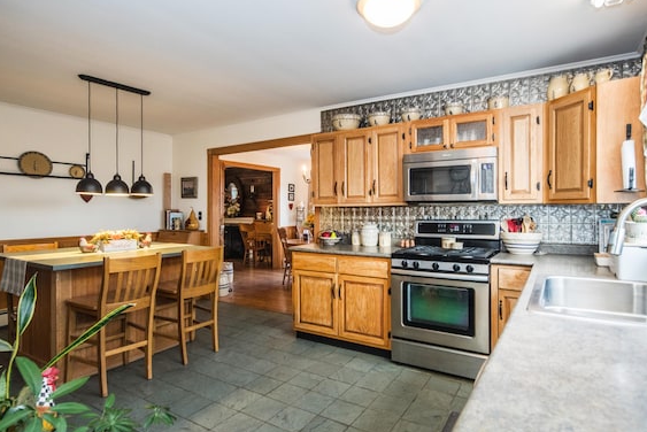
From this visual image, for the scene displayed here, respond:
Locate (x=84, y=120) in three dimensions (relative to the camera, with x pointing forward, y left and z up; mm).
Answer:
(4764, 3017, 1217)

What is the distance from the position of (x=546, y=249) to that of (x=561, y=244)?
0.39 feet

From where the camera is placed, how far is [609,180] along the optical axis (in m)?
2.25

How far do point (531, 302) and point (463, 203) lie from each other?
199 cm

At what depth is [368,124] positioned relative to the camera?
381 cm

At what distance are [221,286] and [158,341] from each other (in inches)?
77.1

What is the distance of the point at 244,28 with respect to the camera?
7.85 ft

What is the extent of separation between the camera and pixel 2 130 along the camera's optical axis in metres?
4.13

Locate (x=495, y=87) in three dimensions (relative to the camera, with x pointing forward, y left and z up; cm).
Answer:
(318, -153, 113)

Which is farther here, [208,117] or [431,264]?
[208,117]

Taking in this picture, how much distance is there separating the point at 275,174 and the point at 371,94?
4537mm

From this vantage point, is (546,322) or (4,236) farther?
(4,236)

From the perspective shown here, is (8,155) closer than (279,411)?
No

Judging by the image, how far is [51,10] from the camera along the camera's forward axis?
2.22 meters

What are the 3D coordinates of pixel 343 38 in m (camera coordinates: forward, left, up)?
(2.50, -0.14, 1.22)

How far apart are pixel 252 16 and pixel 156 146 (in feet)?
12.8

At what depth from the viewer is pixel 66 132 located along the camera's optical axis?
181 inches

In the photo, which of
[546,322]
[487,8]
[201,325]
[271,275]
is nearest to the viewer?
[546,322]

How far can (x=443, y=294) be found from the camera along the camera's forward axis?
2.76 meters

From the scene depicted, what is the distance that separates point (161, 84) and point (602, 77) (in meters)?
3.58

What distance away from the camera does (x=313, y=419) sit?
2.20 metres

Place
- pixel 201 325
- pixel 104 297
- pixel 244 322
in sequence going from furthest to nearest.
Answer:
pixel 244 322 → pixel 201 325 → pixel 104 297

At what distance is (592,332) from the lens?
1086 millimetres
